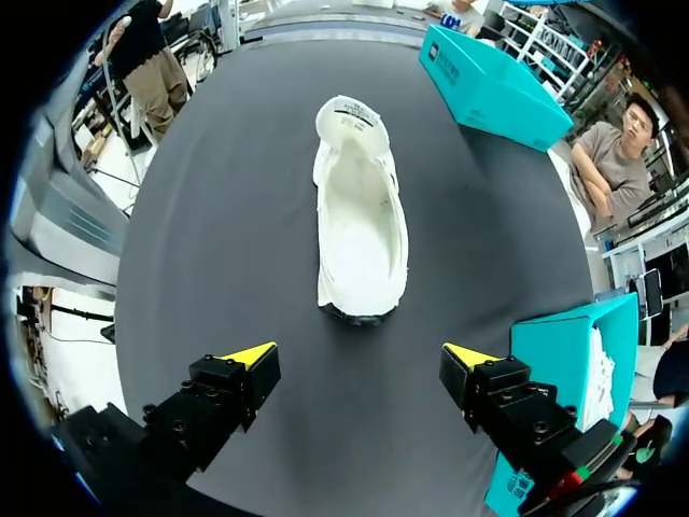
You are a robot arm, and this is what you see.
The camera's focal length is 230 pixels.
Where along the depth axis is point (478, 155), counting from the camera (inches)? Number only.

13.8

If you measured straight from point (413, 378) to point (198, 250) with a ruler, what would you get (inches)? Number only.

13.0

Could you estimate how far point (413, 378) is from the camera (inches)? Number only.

9.6

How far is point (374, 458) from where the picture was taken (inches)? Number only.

8.4

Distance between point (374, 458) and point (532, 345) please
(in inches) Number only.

10.0

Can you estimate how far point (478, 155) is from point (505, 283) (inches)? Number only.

9.6

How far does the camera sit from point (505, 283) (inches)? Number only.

11.3

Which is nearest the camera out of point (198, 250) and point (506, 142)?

point (198, 250)

